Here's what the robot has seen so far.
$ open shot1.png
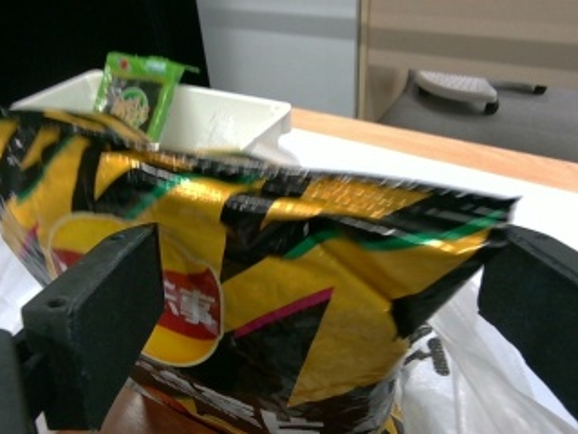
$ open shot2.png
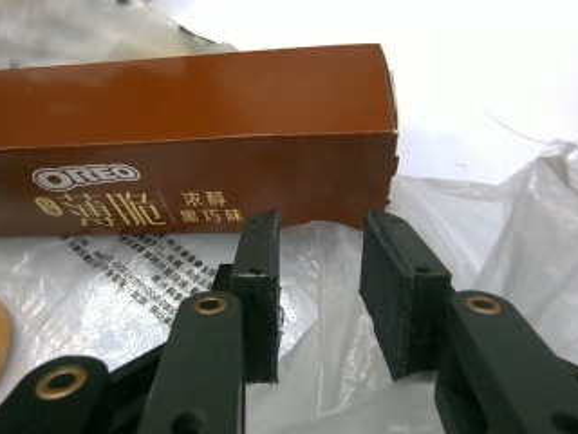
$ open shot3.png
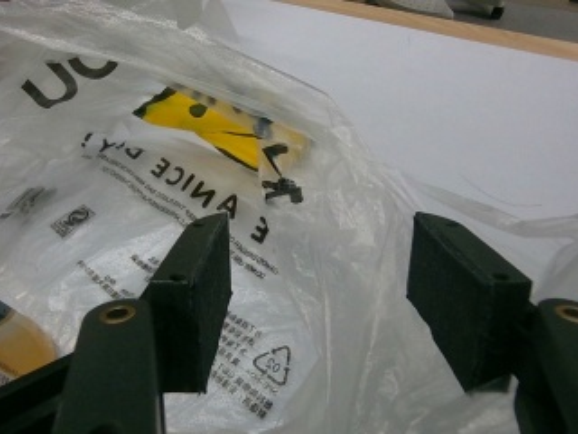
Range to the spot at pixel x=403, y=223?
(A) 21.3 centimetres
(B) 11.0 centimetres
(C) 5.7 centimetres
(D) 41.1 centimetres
A
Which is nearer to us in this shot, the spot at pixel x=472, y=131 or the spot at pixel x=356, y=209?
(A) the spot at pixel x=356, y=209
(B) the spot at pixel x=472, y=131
A
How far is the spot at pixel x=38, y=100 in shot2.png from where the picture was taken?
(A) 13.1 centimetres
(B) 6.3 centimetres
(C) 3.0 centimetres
A
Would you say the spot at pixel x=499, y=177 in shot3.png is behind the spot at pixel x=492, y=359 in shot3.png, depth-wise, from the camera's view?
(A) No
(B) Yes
B
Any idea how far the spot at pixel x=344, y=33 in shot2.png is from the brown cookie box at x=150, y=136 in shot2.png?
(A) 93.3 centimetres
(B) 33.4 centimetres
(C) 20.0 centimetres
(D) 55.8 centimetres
C
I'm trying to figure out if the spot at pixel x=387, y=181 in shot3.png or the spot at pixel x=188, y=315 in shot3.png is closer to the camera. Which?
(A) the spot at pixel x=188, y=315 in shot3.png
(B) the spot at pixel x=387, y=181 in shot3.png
A
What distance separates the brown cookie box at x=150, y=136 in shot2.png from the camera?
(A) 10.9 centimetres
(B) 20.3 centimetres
A
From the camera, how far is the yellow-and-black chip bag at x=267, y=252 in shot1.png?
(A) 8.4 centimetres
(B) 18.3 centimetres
A
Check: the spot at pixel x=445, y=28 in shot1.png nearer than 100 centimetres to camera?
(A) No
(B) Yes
A
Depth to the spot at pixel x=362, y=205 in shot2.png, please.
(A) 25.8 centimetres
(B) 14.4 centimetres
B
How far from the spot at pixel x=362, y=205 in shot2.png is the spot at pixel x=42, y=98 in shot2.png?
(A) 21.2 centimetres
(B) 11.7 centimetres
B
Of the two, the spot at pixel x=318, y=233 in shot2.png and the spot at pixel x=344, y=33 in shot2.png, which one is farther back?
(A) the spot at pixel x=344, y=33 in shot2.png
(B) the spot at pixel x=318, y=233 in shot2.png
A
